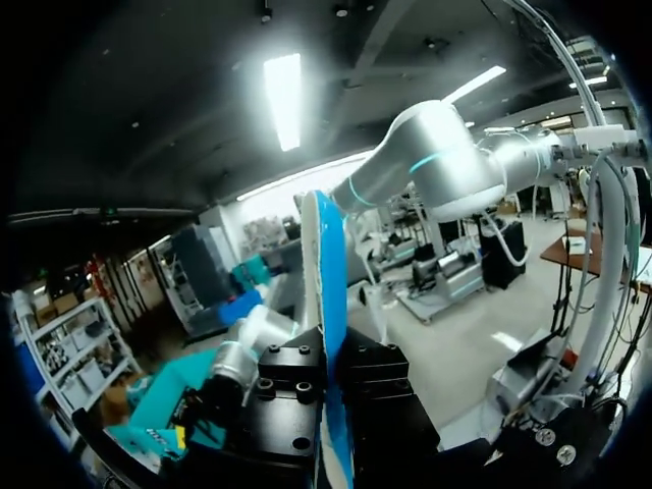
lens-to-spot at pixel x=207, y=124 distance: 8.1 feet
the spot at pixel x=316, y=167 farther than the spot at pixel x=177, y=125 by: 9.9 feet
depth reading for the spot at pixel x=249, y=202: 17.1 feet
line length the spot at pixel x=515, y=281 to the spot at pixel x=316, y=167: 15.3 feet
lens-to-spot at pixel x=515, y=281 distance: 4.9 feet
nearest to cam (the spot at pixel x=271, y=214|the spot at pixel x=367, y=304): The spot at pixel x=367, y=304
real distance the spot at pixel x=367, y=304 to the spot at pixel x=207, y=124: 10.8 feet
